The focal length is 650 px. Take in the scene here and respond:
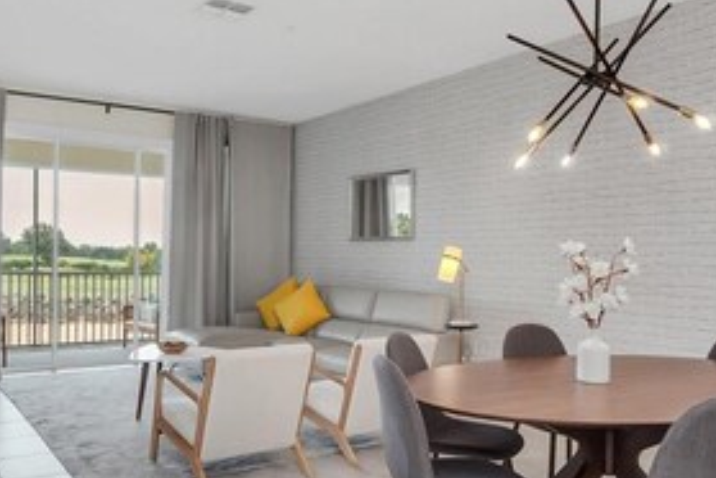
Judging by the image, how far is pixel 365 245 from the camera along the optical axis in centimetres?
691

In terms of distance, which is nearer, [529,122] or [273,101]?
[529,122]

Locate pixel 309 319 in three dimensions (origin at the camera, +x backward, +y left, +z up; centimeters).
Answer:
(-672, 55, -85)

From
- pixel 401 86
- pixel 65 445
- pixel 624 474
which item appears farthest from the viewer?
pixel 401 86

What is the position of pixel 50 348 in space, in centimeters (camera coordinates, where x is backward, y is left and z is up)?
(-674, 337, -119)

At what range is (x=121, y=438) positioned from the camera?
410 centimetres

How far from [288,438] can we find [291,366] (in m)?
0.47

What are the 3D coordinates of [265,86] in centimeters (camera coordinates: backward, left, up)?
(-625, 92, 145)

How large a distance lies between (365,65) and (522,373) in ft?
11.8

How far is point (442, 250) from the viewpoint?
601cm

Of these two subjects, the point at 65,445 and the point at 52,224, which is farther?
the point at 52,224

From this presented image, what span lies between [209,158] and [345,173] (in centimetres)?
153

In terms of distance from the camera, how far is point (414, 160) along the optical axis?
6317mm

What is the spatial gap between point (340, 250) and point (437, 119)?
6.26 ft

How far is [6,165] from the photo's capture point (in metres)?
6.23

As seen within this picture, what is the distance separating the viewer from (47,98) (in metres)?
6.34

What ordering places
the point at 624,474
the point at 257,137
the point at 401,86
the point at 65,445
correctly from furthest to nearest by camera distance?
the point at 257,137 → the point at 401,86 → the point at 65,445 → the point at 624,474

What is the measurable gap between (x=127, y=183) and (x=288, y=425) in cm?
447

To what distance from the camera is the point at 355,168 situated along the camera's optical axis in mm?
7043

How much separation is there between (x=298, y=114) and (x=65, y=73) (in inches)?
104

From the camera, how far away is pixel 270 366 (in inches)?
132

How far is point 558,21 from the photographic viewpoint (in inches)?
183
